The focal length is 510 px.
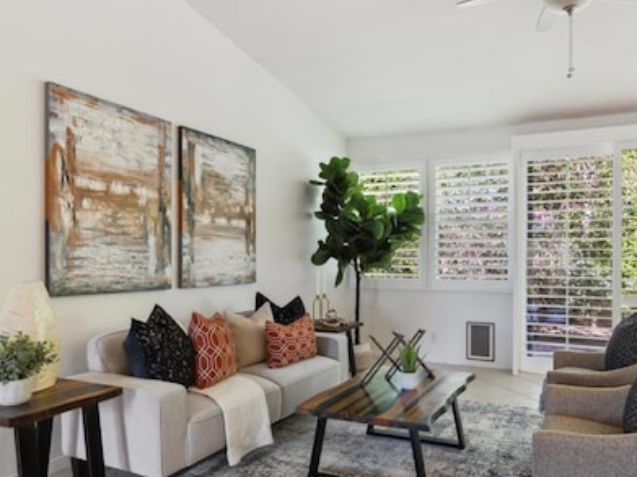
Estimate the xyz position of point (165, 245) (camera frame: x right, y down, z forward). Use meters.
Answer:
(-1.11, 0.06, 3.88)

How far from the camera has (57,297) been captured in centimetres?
316

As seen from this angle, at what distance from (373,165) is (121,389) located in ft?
14.6

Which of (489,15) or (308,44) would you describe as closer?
(489,15)

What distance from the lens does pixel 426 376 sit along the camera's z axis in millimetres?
3418

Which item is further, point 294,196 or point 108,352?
point 294,196

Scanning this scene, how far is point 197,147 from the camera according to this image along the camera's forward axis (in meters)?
4.18

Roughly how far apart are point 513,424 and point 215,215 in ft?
9.53

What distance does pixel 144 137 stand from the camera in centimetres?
373

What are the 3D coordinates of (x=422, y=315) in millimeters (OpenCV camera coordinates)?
(1266, 927, 6010)

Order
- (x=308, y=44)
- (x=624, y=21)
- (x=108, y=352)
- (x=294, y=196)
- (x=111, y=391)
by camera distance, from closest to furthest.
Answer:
(x=111, y=391) < (x=108, y=352) < (x=624, y=21) < (x=308, y=44) < (x=294, y=196)

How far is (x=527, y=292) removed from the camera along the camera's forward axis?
5193 millimetres

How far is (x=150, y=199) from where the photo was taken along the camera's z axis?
12.4 feet

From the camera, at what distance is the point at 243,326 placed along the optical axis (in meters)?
3.92

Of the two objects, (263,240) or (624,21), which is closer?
(624,21)

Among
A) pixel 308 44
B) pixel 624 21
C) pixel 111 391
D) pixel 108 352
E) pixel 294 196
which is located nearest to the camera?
pixel 111 391

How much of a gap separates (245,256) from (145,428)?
225 centimetres

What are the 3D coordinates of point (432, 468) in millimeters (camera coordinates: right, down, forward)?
(692, 1391, 2948)

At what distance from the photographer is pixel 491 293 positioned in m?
5.61

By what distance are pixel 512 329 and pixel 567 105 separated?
2391 mm

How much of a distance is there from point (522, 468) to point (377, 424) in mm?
1054

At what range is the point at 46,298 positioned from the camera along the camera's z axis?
8.82 ft

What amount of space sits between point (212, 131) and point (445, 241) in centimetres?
294
